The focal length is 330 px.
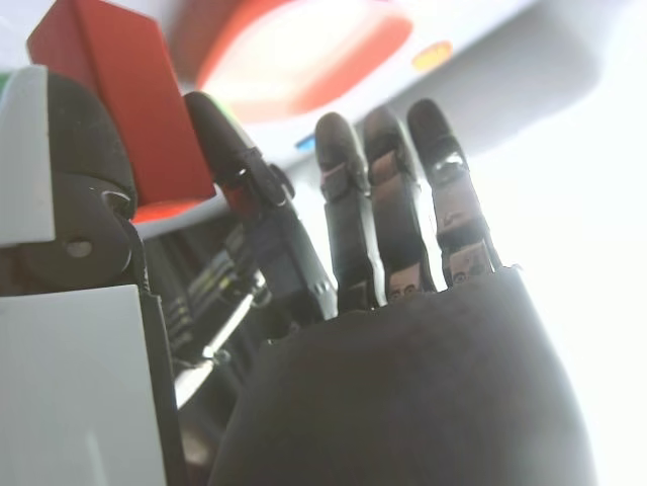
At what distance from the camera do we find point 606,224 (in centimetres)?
44.1

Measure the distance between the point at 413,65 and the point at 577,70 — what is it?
19.9cm

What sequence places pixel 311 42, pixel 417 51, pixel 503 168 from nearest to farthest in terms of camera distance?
pixel 311 42 → pixel 417 51 → pixel 503 168

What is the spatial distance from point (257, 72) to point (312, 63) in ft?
0.160

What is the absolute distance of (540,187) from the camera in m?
0.462

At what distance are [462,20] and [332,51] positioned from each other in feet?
0.520

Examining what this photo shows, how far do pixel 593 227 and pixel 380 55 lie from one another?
37.9 centimetres

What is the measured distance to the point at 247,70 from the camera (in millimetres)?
242

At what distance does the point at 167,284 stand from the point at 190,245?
0.103 meters

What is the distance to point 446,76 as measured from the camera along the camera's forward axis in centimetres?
44.5

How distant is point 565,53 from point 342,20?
312mm

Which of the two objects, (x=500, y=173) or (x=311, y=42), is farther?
(x=500, y=173)

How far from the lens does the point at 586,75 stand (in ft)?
1.274

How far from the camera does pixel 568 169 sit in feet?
1.436

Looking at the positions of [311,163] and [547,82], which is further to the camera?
[311,163]

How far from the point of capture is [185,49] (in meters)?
0.196

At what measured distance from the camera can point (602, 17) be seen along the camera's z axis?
35.7cm

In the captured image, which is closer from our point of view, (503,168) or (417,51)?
(417,51)

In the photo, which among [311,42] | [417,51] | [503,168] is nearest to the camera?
[311,42]

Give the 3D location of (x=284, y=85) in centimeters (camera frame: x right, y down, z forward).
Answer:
(-5.2, -14.7, 28.3)

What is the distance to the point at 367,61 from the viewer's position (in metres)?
0.274

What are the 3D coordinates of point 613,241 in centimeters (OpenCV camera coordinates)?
(36.0, -2.3, 44.4)

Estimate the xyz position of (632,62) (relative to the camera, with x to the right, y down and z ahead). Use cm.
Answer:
(32.4, -22.2, 36.6)
